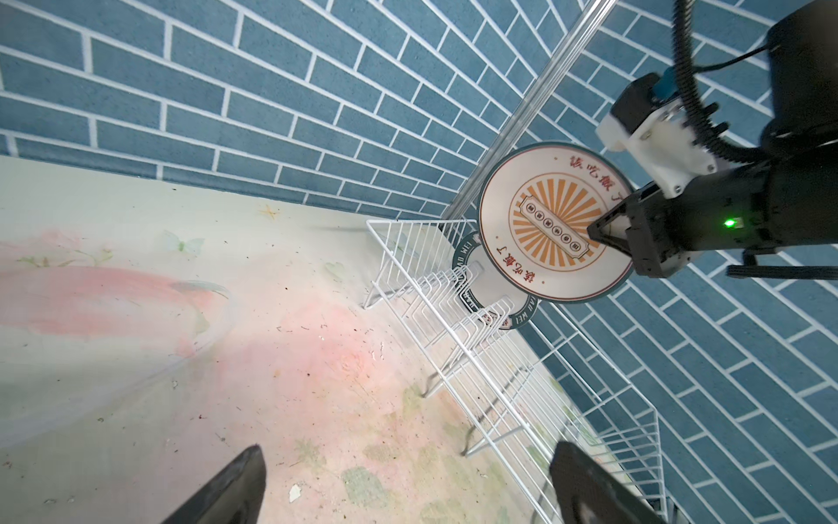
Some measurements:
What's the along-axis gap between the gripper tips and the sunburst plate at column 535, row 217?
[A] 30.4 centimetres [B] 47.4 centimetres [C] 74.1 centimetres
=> [A] 30.4 centimetres
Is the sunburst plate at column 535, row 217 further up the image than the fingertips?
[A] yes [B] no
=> [A] yes
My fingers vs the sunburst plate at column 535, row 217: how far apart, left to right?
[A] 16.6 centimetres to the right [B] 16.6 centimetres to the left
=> [A] 16.6 centimetres to the right
